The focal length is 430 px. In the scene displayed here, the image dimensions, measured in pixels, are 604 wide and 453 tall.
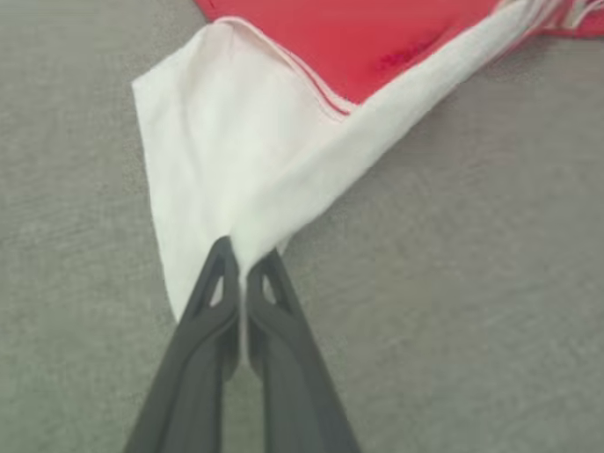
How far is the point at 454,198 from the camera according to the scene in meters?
0.19

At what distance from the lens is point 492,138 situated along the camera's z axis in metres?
0.21

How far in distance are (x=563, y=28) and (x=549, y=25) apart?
0.01 meters

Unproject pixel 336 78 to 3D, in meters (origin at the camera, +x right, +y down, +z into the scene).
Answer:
(0.017, -0.073, 0.211)

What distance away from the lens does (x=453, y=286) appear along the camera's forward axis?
0.549 feet

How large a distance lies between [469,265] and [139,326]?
0.13 metres

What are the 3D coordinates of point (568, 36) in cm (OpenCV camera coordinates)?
(15.7, -11.2, 25.8)

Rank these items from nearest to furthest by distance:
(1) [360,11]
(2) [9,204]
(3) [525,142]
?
1. (2) [9,204]
2. (3) [525,142]
3. (1) [360,11]

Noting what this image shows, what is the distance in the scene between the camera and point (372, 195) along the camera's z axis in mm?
184

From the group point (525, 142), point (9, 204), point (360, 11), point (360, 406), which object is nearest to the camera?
point (360, 406)

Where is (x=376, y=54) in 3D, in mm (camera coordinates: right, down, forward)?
(39, -90, 224)

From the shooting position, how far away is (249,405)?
13.8 cm

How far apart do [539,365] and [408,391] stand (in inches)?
1.93

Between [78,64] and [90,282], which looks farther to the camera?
[78,64]

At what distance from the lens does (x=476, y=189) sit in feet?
0.62

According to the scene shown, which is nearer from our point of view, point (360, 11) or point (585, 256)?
point (585, 256)

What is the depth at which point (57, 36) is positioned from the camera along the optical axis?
0.23 m

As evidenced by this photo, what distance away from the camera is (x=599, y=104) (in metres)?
0.23

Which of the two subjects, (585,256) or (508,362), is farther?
(585,256)

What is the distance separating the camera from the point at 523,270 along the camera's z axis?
0.570ft

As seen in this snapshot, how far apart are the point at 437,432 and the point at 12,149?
207 mm

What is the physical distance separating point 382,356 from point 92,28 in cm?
24.1

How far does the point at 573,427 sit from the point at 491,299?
48 millimetres
